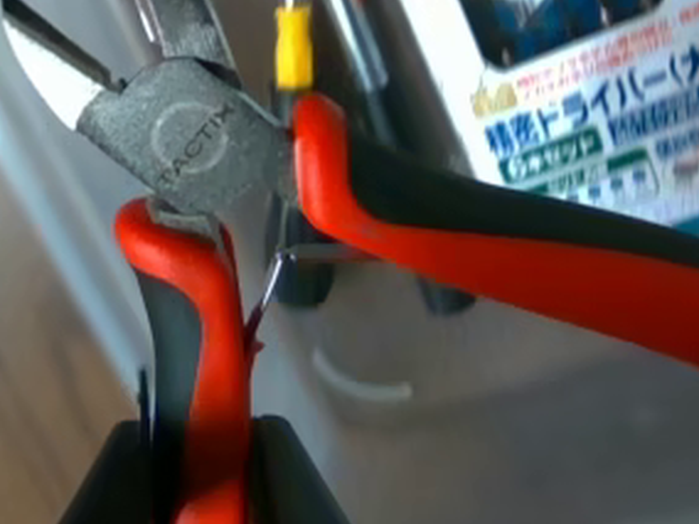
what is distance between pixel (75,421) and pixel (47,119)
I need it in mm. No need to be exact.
126

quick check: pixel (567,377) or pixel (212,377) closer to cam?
pixel (212,377)

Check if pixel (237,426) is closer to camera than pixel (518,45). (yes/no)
yes

